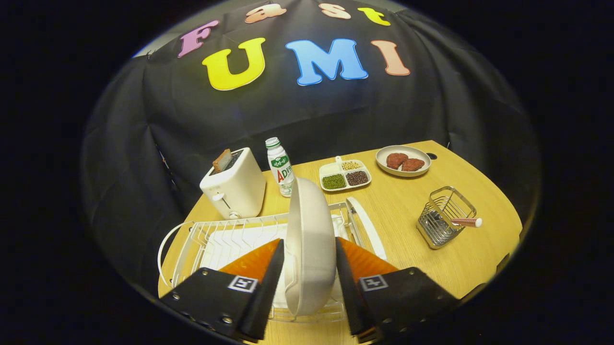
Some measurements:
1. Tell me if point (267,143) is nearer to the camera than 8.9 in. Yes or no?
no
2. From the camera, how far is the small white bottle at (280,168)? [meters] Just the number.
0.41
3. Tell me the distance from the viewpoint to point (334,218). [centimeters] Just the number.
35
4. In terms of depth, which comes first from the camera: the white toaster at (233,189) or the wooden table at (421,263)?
wooden table
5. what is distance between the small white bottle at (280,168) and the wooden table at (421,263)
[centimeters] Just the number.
42
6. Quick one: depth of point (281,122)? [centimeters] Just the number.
65
